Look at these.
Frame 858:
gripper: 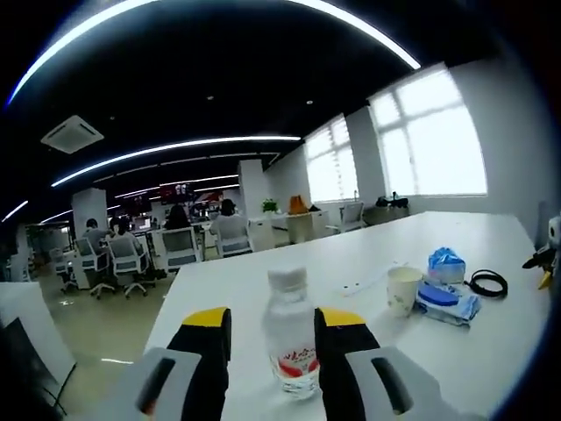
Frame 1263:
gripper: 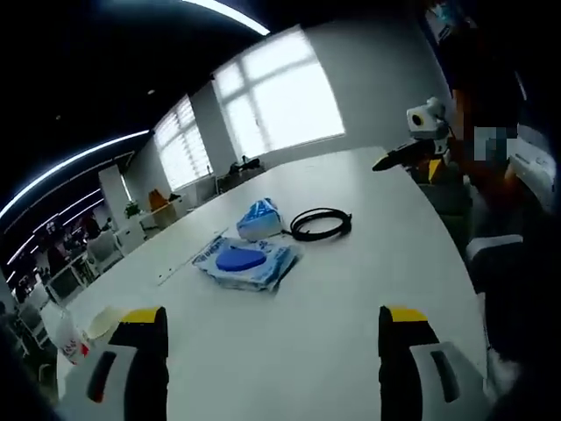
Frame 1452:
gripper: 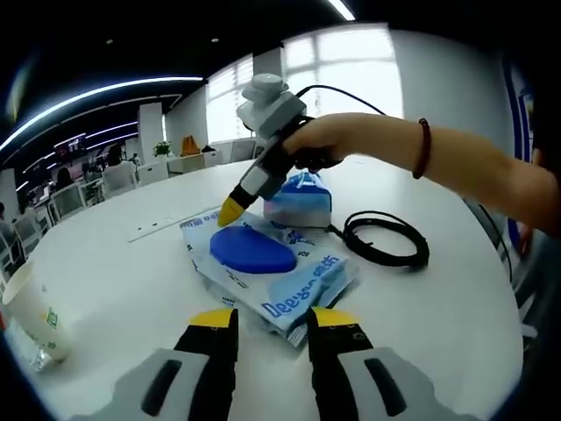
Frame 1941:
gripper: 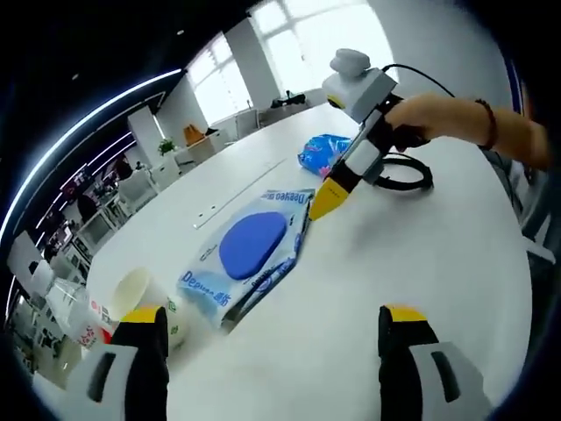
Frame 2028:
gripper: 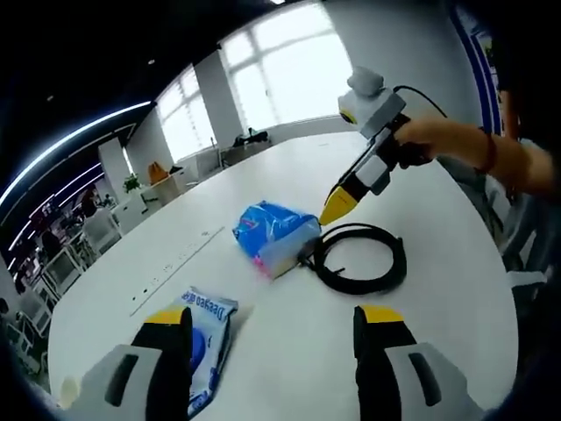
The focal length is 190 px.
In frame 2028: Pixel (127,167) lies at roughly 3.8 meters from the camera.
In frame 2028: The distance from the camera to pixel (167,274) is 0.3 meters.
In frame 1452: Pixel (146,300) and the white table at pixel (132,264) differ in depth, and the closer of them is pixel (146,300).
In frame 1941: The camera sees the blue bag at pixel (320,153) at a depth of 0.4 meters.
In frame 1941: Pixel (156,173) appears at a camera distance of 2.2 meters.
